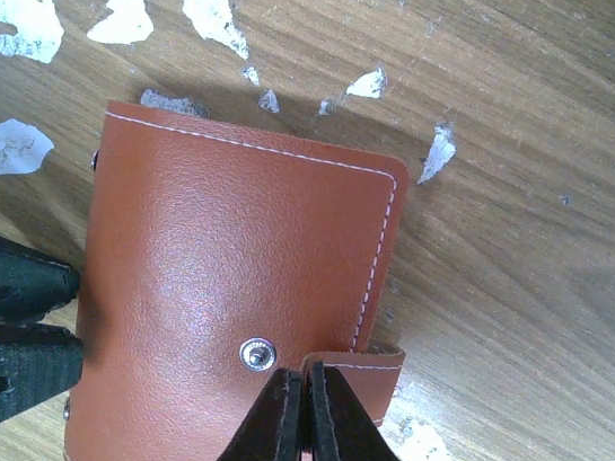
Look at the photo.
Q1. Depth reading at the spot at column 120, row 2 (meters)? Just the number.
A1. 0.115

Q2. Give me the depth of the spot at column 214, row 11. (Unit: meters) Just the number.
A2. 0.112

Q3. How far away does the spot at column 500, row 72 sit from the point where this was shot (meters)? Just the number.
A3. 0.105

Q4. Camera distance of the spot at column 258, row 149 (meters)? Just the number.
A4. 0.100

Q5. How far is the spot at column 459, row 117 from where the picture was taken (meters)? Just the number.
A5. 0.108

